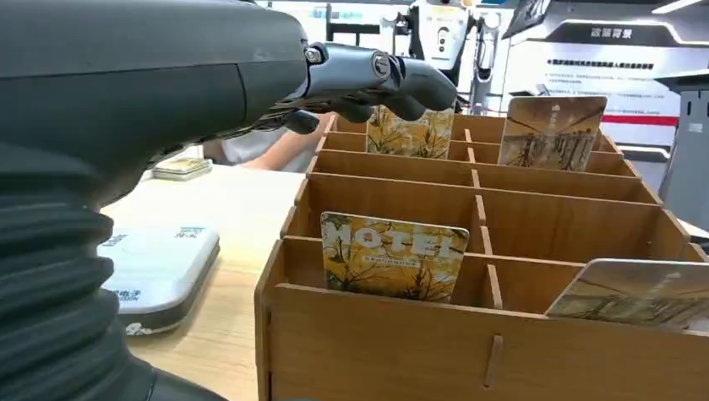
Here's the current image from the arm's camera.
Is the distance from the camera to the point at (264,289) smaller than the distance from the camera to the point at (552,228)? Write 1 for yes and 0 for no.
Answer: 1
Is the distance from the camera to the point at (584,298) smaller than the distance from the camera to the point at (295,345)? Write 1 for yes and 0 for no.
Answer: 1
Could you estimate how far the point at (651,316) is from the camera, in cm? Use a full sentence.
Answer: The point at (651,316) is at a depth of 13.3 centimetres.
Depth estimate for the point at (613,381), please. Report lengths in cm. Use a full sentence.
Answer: The point at (613,381) has a depth from the camera of 14.0 centimetres.
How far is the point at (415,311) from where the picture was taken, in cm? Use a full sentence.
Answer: The depth of the point at (415,311) is 14.3 centimetres.
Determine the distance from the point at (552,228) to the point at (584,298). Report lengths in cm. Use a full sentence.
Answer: The estimated distance from the point at (584,298) to the point at (552,228) is 8.2 centimetres.
